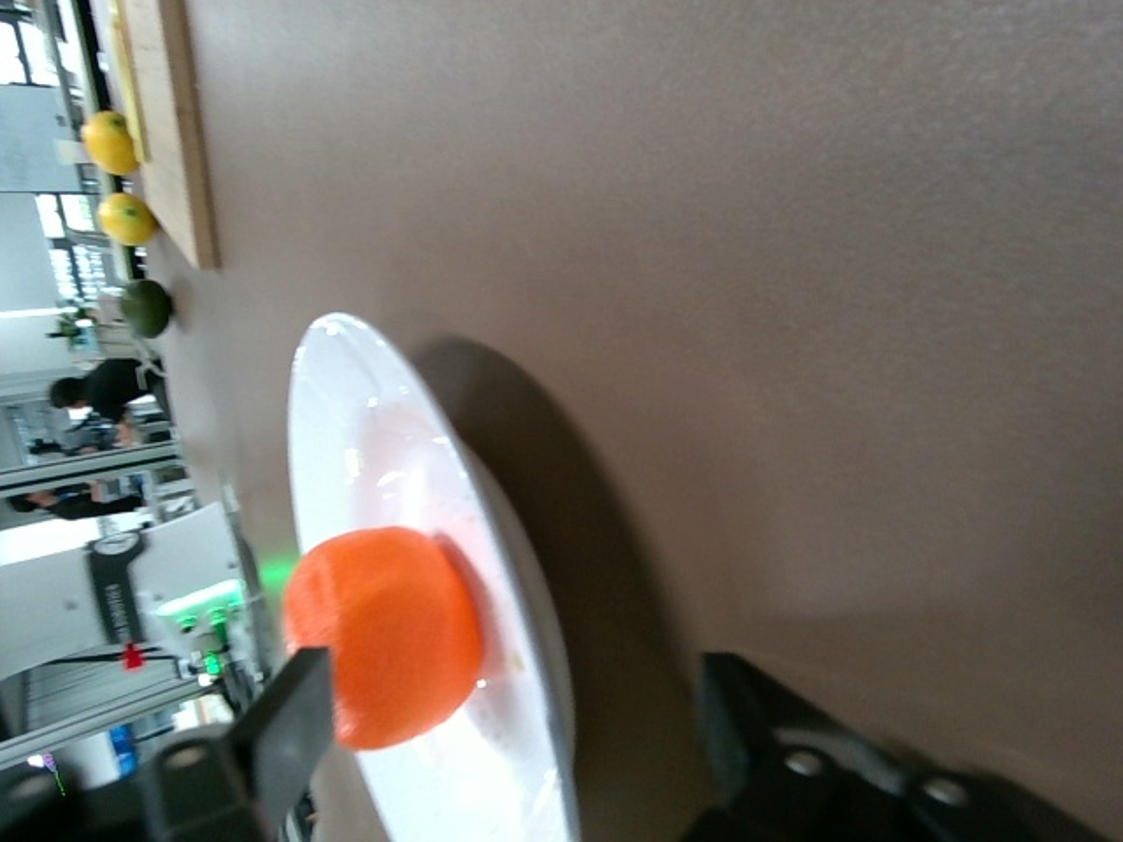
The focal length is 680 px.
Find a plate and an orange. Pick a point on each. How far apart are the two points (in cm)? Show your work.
Plate: pixel (376, 455), depth ≈ 25.3 cm
Orange: pixel (376, 595), depth ≈ 20.4 cm
Gap in the image plane ≈ 4.2 cm
Depth gap = 25.3 - 20.4 = 4.9 cm
Straight-line distance = sqrt(gap in the image plane^2 + depth gap^2) = sqrt(4.2^2 + 4.9^2) = 6.5 cm
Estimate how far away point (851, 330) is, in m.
0.10
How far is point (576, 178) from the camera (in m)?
0.15
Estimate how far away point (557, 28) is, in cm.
15.0
